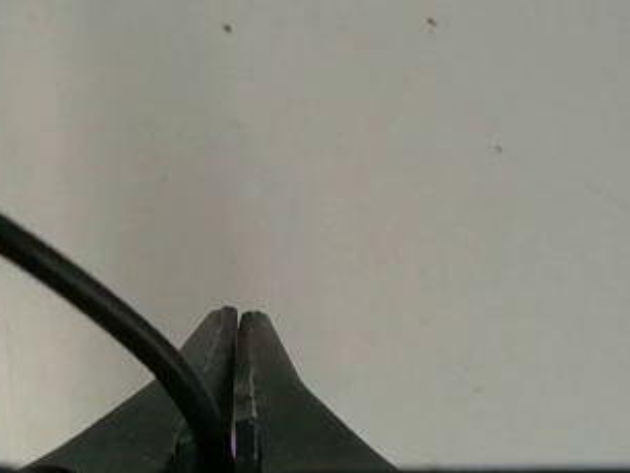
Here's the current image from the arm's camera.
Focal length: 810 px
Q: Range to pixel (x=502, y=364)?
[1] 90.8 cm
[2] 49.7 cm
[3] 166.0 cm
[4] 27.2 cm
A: [2] 49.7 cm
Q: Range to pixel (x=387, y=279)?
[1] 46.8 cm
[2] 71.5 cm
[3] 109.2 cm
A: [1] 46.8 cm
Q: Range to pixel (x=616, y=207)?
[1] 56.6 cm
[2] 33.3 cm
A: [1] 56.6 cm
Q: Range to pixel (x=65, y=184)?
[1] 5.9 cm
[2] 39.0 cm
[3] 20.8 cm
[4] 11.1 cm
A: [2] 39.0 cm
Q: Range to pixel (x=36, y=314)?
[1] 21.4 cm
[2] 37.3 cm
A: [2] 37.3 cm
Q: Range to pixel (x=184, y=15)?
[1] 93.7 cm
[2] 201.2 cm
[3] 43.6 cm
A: [3] 43.6 cm
